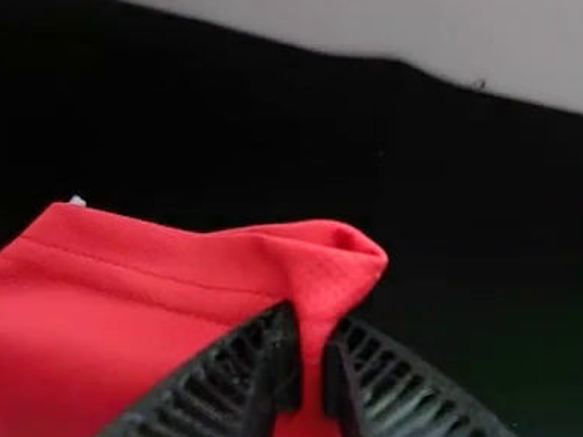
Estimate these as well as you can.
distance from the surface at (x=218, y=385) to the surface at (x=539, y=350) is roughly 25.8 centimeters
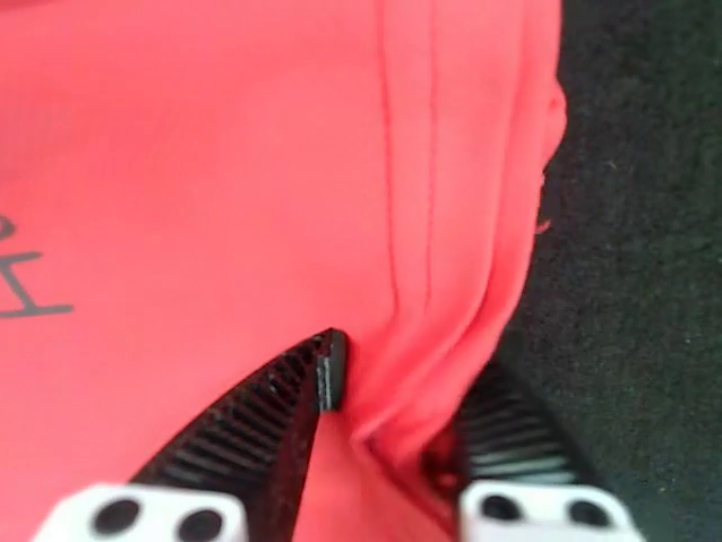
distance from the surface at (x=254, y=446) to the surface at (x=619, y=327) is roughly 8.3 centimeters
